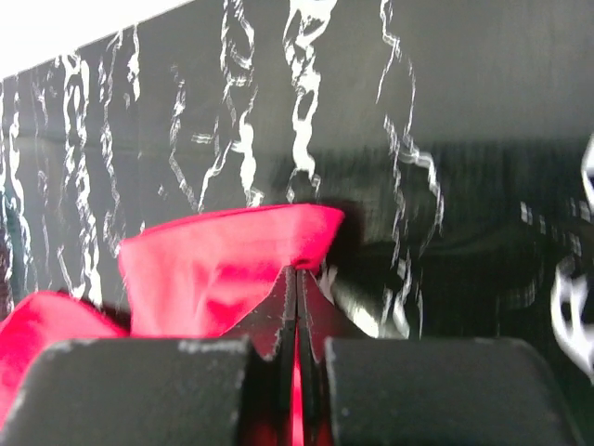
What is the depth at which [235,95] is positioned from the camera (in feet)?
0.588

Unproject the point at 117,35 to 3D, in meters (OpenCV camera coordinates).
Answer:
(-0.119, -0.124, 0.233)

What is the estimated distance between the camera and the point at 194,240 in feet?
0.616

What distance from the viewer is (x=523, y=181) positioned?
4.46 inches

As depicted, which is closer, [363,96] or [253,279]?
[363,96]

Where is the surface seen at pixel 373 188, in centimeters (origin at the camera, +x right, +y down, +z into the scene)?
(2.9, -1.5, 14.3)

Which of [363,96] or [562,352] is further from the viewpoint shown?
[363,96]

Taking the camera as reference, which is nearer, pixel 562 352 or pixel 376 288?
pixel 562 352

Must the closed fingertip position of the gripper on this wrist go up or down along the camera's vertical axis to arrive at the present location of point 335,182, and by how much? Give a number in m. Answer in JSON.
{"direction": "up", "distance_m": 0.038}

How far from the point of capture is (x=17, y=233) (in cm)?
36.7

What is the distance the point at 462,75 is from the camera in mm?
121

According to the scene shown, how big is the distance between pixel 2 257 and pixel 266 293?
0.394 m

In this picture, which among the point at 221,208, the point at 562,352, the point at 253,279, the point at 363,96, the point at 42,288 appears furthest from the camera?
the point at 42,288

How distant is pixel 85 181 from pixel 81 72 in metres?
0.080

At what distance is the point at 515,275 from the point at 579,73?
62mm

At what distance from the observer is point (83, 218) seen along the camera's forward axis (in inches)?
11.08

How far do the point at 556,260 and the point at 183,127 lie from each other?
0.184m

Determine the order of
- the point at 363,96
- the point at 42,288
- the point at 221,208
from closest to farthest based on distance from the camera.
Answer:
the point at 363,96, the point at 221,208, the point at 42,288

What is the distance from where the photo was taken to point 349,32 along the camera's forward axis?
14.2cm

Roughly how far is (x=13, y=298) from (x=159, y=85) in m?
0.331

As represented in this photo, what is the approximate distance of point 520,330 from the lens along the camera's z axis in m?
0.118

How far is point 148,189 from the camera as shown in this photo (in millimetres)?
228

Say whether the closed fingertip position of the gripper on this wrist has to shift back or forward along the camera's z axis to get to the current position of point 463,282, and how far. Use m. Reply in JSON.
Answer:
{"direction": "back", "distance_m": 0.023}

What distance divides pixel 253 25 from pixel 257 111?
0.040 metres

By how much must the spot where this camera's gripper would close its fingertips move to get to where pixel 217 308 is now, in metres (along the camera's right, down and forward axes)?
(-0.039, 0.020, 0.027)

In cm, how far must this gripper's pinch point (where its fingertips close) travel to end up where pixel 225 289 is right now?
4.4

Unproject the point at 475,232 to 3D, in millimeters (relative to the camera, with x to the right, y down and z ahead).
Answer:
(59, 2, 123)
